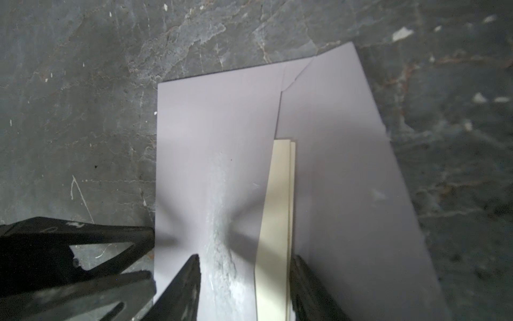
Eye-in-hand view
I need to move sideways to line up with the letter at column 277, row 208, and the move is 0.7 inches right.
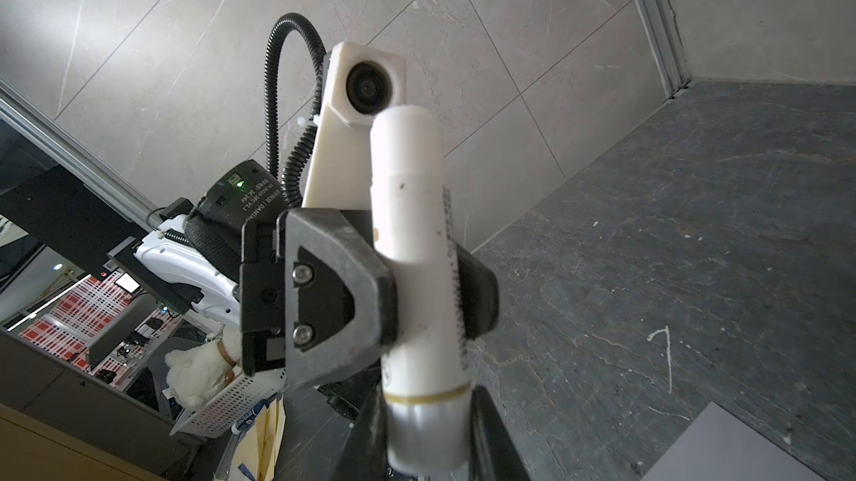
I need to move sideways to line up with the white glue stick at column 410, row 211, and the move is 0.2 inches left.
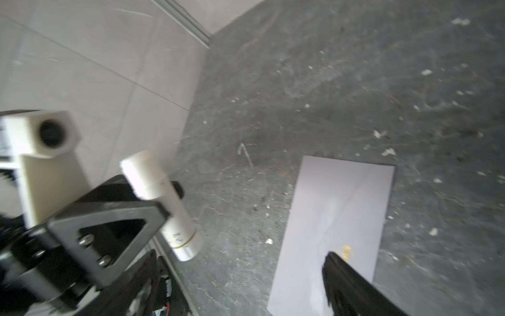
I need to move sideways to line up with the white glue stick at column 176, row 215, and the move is 2.0 inches left.
